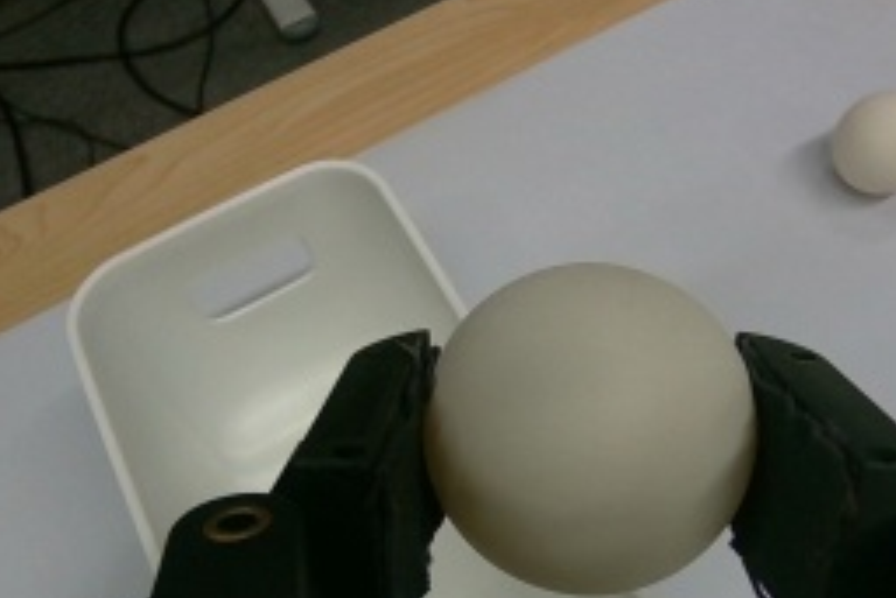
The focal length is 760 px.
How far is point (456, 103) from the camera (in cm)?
39.6
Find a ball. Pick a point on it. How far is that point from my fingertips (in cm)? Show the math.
Where the fingertips would meet: pixel (575, 421), depth ≈ 11.4 cm
Ball: pixel (890, 131), depth ≈ 28.9 cm
Forward = object depth − fingertip depth = 28.9 − 11.4 = 17.5 cm
Right of the fingertips ≈ 13.6 cm
Down from the fingertips ≈ -10.0 cm
Total distance = √(forward² + right² + down²) = √(17.5² + 13.6² + (-10.0)²) = 24.3 cm
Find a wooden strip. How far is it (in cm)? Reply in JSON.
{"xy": [358, 96], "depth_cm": 40.4}
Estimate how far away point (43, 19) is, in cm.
144.5
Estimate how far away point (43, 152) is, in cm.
129.1
